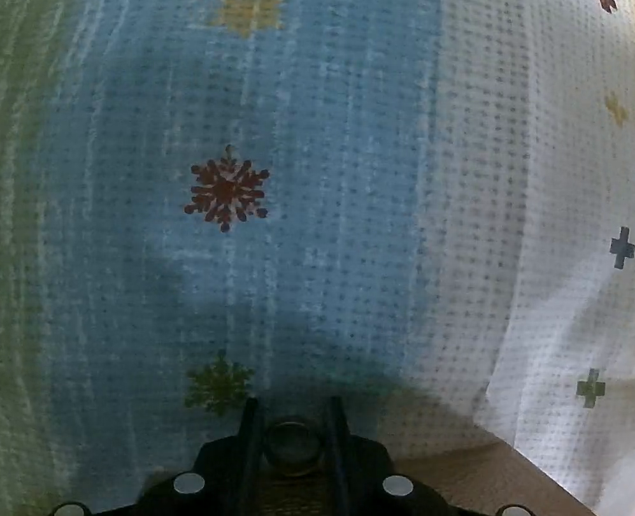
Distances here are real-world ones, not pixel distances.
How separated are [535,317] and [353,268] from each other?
6.5cm

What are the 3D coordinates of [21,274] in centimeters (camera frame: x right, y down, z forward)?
(-8.5, 0.2, 8.9)

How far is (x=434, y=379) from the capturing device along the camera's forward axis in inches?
4.45

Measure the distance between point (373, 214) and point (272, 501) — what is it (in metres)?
0.080

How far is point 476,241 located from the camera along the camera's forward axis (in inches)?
4.35

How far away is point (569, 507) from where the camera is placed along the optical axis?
8.1 centimetres

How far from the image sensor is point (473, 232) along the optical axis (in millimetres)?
110

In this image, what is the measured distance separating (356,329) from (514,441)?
0.078 m

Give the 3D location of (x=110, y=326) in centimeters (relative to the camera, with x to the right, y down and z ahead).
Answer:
(-5.7, 1.8, 9.6)

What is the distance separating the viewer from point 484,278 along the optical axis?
11.2 centimetres

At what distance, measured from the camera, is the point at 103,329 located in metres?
0.096

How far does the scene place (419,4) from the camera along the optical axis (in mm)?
101

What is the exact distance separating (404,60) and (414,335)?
0.081m

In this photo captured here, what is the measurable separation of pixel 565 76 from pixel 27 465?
23.1 cm

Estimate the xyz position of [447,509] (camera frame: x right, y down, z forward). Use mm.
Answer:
(27, 49, 63)

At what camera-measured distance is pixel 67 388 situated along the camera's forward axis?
9.4 centimetres

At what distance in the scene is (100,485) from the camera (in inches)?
3.82

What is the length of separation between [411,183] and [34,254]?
0.109 m
